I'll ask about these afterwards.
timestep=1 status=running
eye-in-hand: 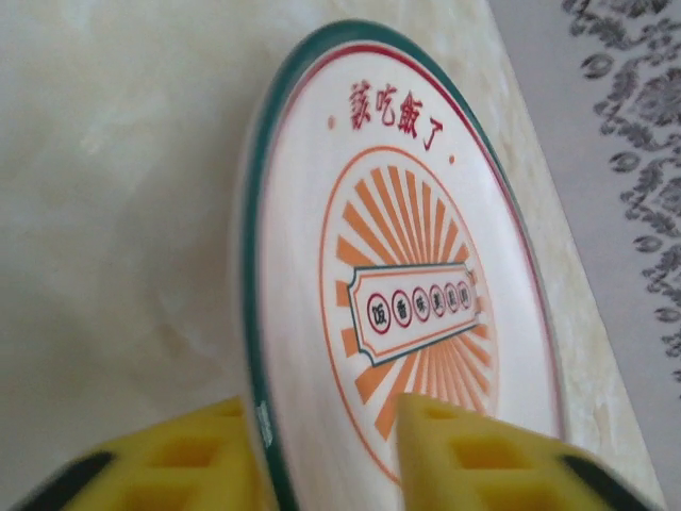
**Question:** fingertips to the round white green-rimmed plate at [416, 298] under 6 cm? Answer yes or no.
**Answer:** No

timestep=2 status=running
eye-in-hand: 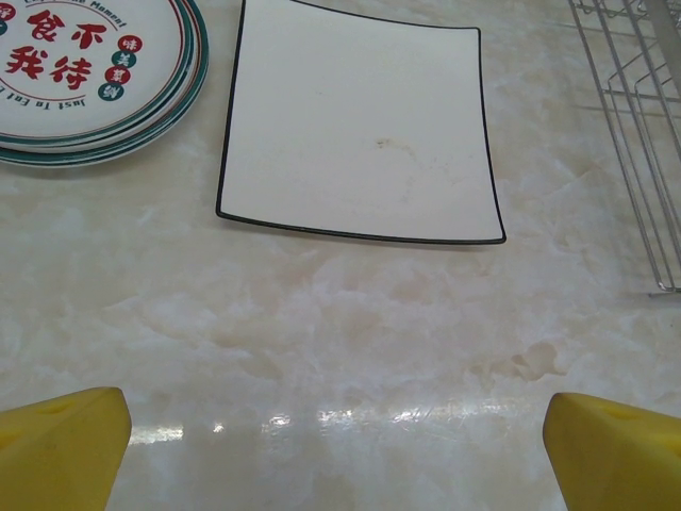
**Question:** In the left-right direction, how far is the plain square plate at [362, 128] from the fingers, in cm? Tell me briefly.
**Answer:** Best guess: 2.1 cm to the right.

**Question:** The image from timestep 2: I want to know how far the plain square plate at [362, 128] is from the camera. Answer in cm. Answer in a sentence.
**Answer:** I'd say 35.5 cm.

